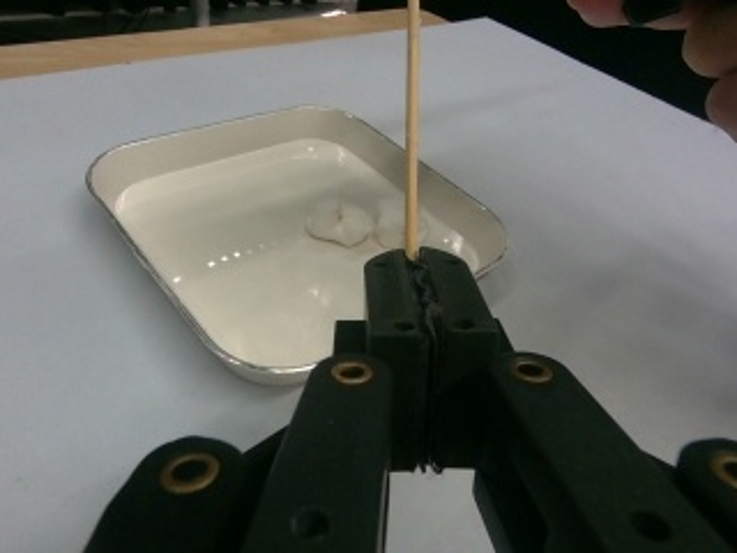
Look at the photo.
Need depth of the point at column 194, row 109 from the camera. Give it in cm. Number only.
30.4

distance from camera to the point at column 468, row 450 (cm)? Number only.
7.9

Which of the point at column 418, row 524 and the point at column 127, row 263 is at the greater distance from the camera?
point at column 127, row 263

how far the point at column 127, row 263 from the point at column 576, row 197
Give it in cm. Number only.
25.4

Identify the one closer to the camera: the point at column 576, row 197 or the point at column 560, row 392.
point at column 560, row 392

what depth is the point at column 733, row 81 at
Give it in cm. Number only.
13.8

